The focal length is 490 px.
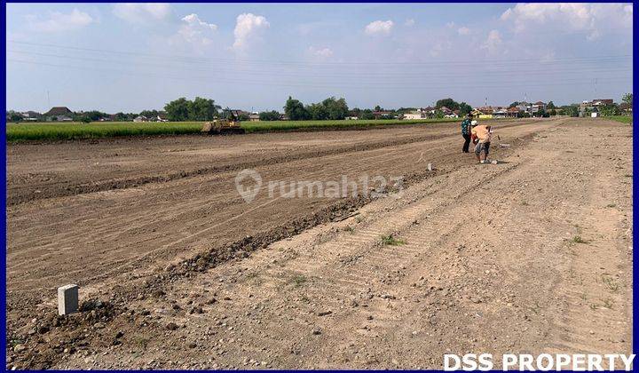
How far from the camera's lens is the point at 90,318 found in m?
4.55

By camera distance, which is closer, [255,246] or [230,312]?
[230,312]

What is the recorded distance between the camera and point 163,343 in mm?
4137

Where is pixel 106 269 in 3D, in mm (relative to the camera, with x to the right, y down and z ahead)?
(-2579, 1007, 5965)

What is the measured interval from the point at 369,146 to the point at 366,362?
22007 mm

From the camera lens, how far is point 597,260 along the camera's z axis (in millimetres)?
6012

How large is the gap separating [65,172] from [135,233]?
8660 mm

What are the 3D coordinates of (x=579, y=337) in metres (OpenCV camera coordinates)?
(2.18, 1.27, 4.13)

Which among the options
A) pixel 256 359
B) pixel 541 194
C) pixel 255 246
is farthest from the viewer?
pixel 541 194

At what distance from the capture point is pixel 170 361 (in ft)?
12.7

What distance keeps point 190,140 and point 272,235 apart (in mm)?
24831

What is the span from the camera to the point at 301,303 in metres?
4.89

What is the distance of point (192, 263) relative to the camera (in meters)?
6.10

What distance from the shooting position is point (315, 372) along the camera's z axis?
3715 mm

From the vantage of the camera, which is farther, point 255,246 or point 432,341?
point 255,246

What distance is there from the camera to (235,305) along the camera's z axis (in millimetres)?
4875

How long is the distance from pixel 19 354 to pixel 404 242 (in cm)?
469

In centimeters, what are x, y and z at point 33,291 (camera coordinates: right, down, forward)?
(-310, 114, 532)

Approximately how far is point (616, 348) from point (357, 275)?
2577 mm

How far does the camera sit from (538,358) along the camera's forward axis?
3873mm

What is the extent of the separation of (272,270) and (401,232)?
2.41 m

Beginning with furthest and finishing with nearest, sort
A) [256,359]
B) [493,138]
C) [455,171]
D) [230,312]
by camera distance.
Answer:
[493,138]
[455,171]
[230,312]
[256,359]
